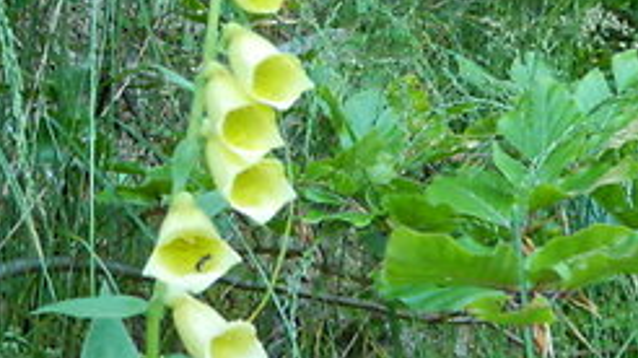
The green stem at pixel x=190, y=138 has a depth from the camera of 22.4 inches.
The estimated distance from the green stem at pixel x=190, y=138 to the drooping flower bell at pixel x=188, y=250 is 1.8 inches.
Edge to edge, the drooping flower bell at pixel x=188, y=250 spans 1.3 inches.
